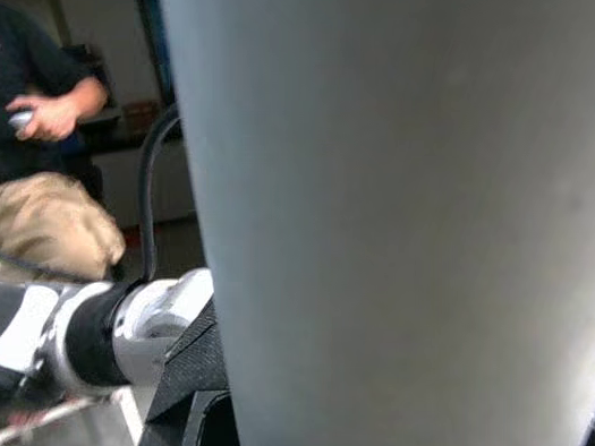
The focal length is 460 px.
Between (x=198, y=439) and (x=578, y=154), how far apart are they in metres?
0.059

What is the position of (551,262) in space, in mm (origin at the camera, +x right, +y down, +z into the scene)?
(28, 4, 50)

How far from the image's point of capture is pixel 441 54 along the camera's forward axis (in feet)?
0.154

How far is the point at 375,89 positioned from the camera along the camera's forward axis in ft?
0.161

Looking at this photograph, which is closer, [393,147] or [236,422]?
[393,147]

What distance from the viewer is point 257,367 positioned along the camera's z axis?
0.060 m

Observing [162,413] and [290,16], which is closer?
[290,16]

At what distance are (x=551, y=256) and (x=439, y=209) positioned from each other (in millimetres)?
16

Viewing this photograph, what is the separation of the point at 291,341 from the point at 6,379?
293 millimetres

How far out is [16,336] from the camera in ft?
0.941

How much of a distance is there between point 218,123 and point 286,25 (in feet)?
0.041

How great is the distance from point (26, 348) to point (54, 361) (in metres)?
0.020

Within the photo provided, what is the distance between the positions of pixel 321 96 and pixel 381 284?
0.020m

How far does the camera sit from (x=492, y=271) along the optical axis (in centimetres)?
4.5

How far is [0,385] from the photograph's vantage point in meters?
0.279

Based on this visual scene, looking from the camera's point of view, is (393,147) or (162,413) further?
(162,413)

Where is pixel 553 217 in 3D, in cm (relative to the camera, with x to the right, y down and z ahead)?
(2.8, -0.1, 4.9)

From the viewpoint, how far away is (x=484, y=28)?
4.0 cm

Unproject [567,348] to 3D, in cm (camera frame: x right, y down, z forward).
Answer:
(3.4, 1.6, 5.6)

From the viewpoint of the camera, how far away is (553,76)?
0.041m

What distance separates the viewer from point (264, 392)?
61mm
